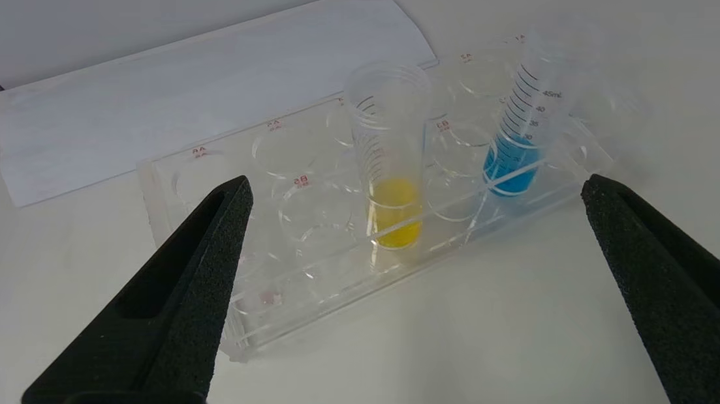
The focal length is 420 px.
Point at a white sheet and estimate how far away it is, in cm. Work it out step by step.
Position in the image: (140, 106)
Opposite edges: (1, 153), (411, 20)
Size in the image = √((411 − 1)² + (153 − 20)²) = 431 px
Real size ≈ 30.7 cm
Depth = focal length × real size ÷ size in the image = 420 × 30.7 ÷ 431 = 29.9 cm
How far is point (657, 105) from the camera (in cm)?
31.5
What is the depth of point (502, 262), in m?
0.247
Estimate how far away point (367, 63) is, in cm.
32.4
